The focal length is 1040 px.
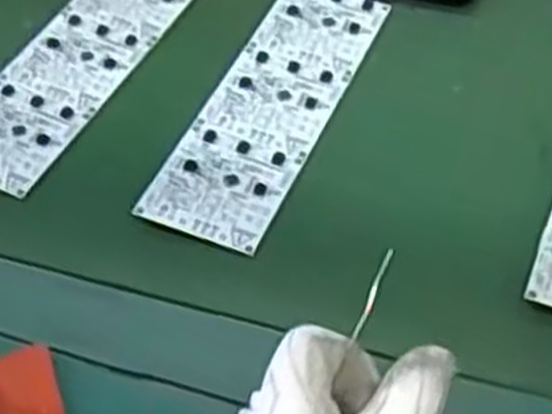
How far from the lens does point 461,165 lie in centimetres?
55.9

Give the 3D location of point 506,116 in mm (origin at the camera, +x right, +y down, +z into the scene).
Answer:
(129, -51, 578)

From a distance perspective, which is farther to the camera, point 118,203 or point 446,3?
point 446,3

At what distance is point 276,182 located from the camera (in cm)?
54.9

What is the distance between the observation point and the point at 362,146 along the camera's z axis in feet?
1.86

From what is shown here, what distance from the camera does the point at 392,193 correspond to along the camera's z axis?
21.53 inches

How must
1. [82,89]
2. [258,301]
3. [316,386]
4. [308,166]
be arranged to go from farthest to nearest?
1. [82,89]
2. [308,166]
3. [258,301]
4. [316,386]

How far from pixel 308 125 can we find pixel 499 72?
0.12 metres

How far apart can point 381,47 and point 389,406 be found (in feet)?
1.03

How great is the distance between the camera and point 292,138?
0.57 metres

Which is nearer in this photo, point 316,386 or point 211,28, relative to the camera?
point 316,386

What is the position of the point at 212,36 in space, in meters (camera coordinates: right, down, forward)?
(-0.039, -0.105, 0.638)

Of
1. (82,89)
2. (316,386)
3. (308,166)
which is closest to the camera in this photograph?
(316,386)

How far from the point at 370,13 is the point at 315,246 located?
0.18 metres

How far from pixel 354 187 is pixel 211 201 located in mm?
76

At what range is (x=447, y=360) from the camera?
365 mm

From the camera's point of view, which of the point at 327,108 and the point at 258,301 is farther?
the point at 327,108

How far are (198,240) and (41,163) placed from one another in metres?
0.11

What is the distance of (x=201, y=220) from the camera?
53.1 cm

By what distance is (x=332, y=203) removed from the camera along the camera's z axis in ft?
1.77

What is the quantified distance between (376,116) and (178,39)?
0.14 meters

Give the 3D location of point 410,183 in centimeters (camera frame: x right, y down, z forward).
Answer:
(7.2, -1.2, 55.3)

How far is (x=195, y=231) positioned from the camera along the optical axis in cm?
52.9
